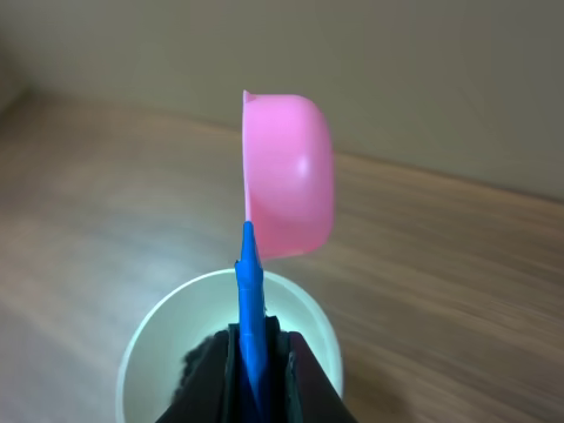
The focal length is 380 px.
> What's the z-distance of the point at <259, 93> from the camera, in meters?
0.512 m.
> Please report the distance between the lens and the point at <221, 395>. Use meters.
0.063 m.
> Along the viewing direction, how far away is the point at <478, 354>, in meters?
0.353 m.
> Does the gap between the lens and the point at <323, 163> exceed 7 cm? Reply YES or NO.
YES.
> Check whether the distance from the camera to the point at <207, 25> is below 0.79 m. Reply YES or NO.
YES.
